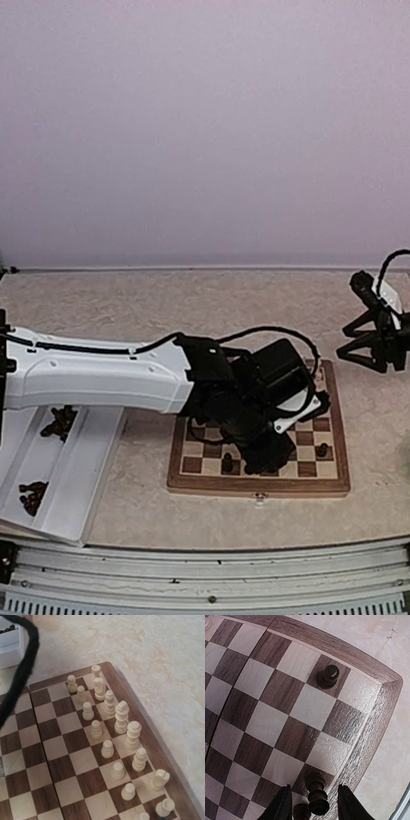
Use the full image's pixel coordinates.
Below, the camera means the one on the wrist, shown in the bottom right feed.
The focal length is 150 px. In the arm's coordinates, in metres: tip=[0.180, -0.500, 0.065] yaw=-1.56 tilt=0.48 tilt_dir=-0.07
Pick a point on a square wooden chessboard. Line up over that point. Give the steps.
Square wooden chessboard: pixel (261, 722)
Spot straight below the gripper: (314, 792)
Offset right in the image ≈ -0.042 m
Offset up in the image ≈ 0.048 m
Image right, in the arm's axes = (cos(yaw), sin(yaw)) = (cos(-1.56), sin(-1.56)) = (0.011, -1.000)
Image up, in the arm's axes = (-sin(yaw), cos(yaw)) = (1.000, 0.011)
Move = offset right · image right + offset up · image up = -0.042 · (0.011, -1.000) + 0.048 · (1.000, 0.011) = (0.048, 0.043) m
Target = tip + move = (0.180, -0.500) + (0.048, 0.043) = (0.228, -0.457) m
Distance to move = √(0.048² + 0.043²) = 0.064 m
Already lined up (within 0.02 m)? 0.064 ≥ 0.02, so no
